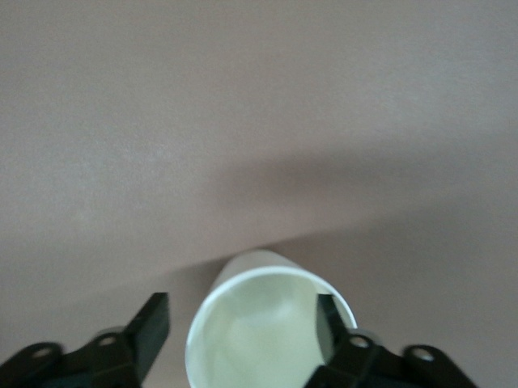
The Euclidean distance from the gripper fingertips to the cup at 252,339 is 4.0 cm.
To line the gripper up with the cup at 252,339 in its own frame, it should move 0.5 cm right and 2.9 cm down.
